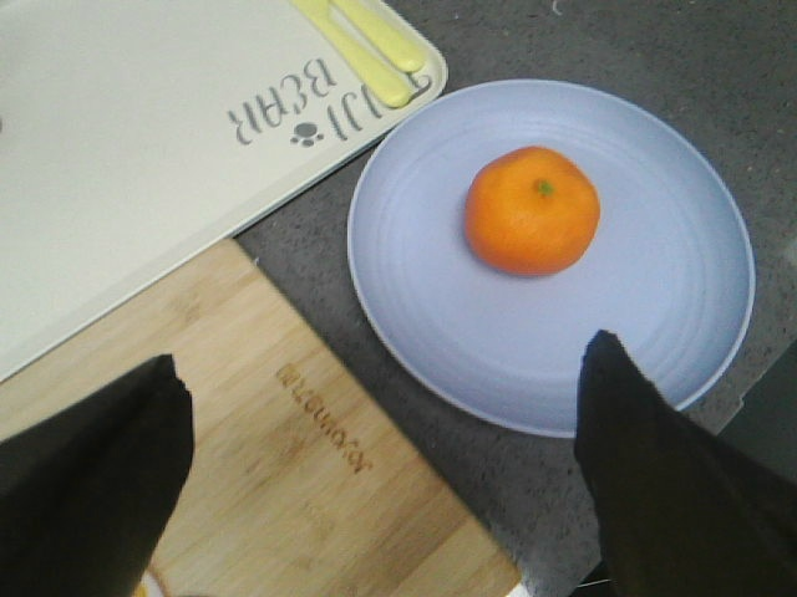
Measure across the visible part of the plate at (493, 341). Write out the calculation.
Physical size ≈ 21.7 cm
Opposite edges: (360, 301), (736, 207)
Size in the image = √((736 - 360)² + (301 - 207)²) = 388 px
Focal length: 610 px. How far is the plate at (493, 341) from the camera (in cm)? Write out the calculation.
Distance = focal length · physical size / size in the image = 610 · 21.7 / 388 = 34.1 cm
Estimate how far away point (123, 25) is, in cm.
43.5
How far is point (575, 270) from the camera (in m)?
0.355
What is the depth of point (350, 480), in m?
0.297
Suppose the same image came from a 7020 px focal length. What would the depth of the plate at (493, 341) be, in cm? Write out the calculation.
Distance = focal length · physical size / size in the image = 7020 · 21.7 / 388 = 392.6 cm
